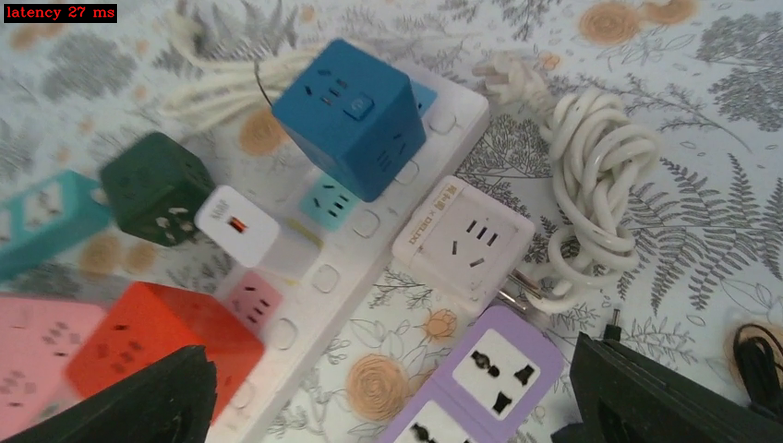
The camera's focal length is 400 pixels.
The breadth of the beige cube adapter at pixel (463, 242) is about 5.8cm.
